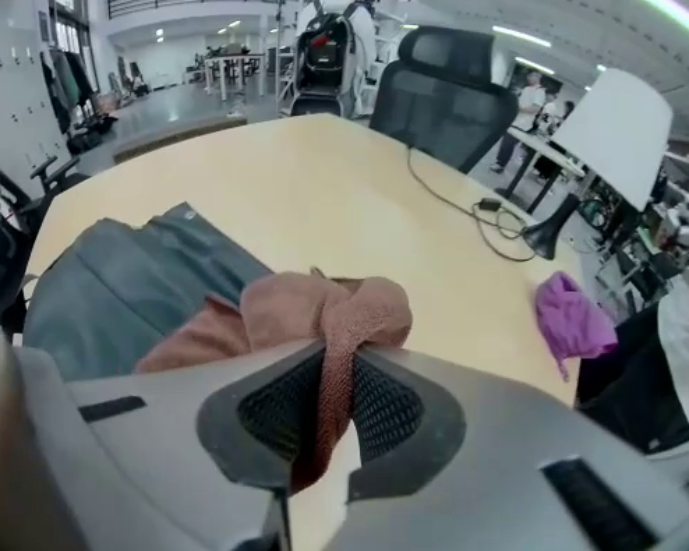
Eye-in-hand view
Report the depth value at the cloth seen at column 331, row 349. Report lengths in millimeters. about 103 millimeters
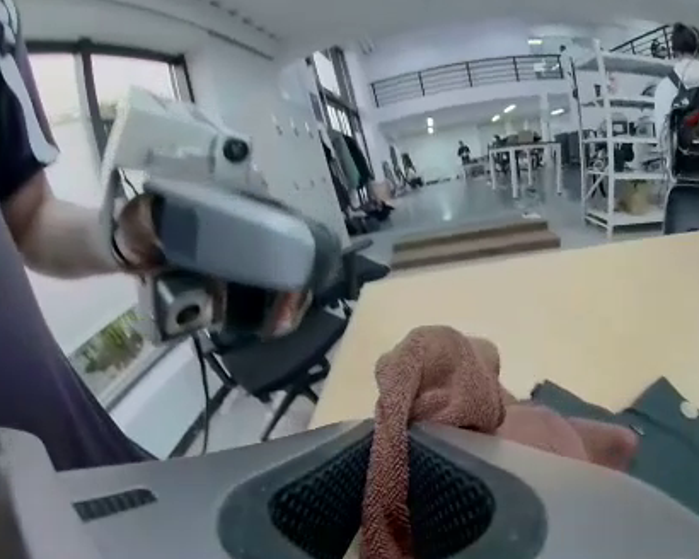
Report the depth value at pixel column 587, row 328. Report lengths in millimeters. about 246 millimeters
